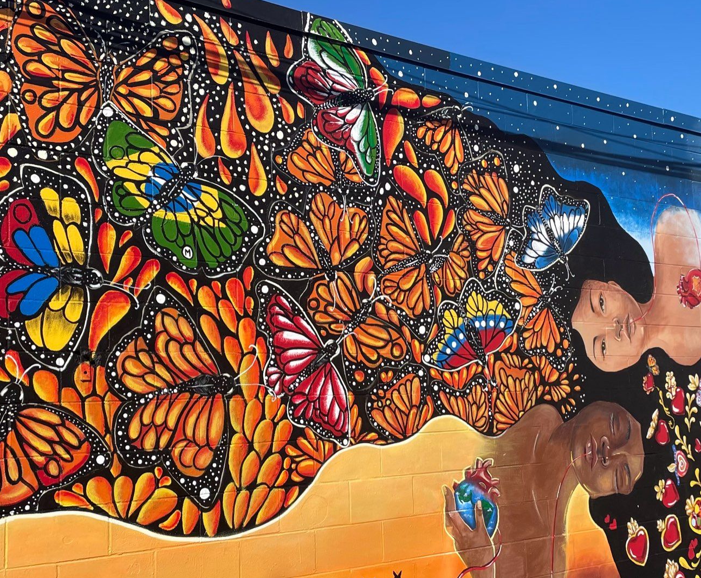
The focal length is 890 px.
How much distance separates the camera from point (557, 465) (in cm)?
620

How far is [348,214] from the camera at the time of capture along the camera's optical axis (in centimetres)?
540

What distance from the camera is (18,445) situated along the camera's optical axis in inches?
161

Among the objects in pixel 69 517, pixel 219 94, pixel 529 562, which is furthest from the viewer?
pixel 529 562

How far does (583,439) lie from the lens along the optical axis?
639 cm

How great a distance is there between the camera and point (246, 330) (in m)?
4.86

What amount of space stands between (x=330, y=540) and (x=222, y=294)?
151cm

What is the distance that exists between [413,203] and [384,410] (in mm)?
1341

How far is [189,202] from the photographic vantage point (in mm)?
4766

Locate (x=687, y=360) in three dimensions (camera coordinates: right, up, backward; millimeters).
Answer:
(2793, -590, -7231)

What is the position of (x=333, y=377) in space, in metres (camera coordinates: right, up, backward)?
(-0.10, -0.51, -5.16)

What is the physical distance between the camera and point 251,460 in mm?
4770

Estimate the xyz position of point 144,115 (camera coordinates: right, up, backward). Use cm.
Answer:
(-105, 88, -470)

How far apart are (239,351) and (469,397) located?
1.73m

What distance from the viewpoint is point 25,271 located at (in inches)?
166

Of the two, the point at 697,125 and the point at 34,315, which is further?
the point at 697,125

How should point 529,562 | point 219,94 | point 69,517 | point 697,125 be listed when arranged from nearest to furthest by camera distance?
point 69,517
point 219,94
point 529,562
point 697,125

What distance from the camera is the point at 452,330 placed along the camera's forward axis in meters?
5.78

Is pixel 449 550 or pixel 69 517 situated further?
pixel 449 550

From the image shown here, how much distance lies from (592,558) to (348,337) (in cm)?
263

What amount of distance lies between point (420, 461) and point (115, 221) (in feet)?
7.65

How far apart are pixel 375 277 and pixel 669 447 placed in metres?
3.13

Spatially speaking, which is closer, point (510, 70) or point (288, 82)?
point (288, 82)
